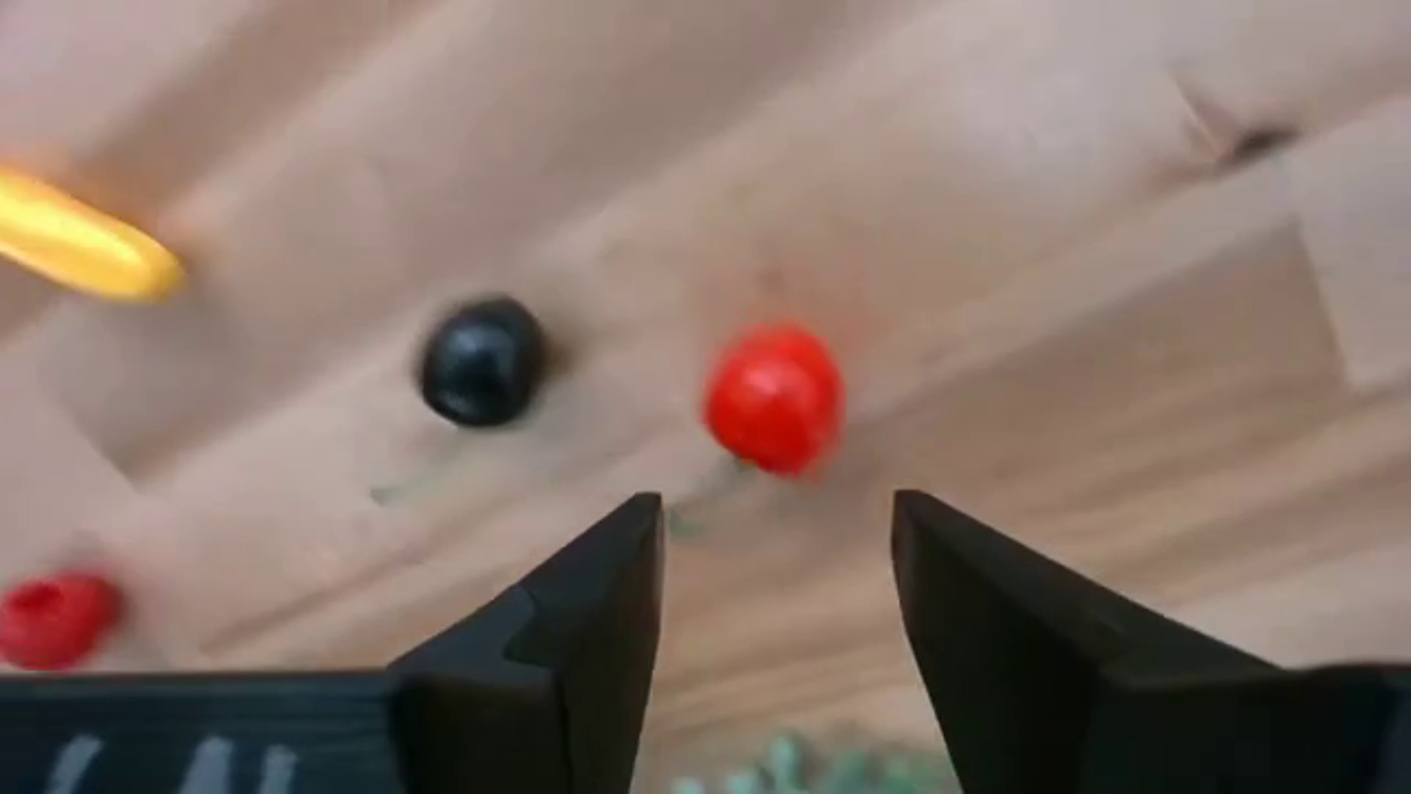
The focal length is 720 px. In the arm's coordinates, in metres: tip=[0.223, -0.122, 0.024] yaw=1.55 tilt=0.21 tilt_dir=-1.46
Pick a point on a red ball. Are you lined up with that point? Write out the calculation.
Red ball: pixel (774, 398)
Where the gripper would land: (799, 469)
Offset right in the picture ≈ -0.004 m
Offset up in the picture ≈ 0.013 m
Picture right, in the arm's axes = (cos(yaw), sin(yaw)) = (cos(1.55), sin(1.55)) = (0.021, 1.000)
Picture up, in the arm's axes = (-sin(yaw), cos(yaw)) = (-1.000, 0.021)
Move = offset right × picture right + offset up × picture up = -0.004 × (0.021, 1.000) + 0.013 × (-1.000, 0.021) = (-0.013, -0.004) m
Target = tip + move = (0.223, -0.122) + (-0.013, -0.004) = (0.210, -0.126) m
Length of the move = √((-0.013)² + (-0.004)²) = 0.014 m
Lined up (within 0.02 m)? 0.014 < 0.02, so yes
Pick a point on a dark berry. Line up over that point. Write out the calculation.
Dark berry: pixel (483, 360)
Where the gripper would land: (799, 469)
Offset right in the picture ≈ -0.056 m
Offset up in the picture ≈ 0.017 m
Picture right, in the arm's axes = (cos(yaw), sin(yaw)) = (cos(1.55), sin(1.55)) = (0.021, 1.000)
Picture up, in the arm's axes = (-sin(yaw), cos(yaw)) = (-1.000, 0.021)
Move = offset right × picture right + offset up × picture up = -0.056 × (0.021, 1.000) + 0.017 × (-1.000, 0.021) = (-0.018, -0.056) m
Target = tip + move = (0.223, -0.122) + (-0.018, -0.056) = (0.205, -0.178) m
Length of the move = √((-0.018)² + (-0.056)²) = 0.059 m
Already lined up (within 0.02 m)? 0.059 ≥ 0.02, so no
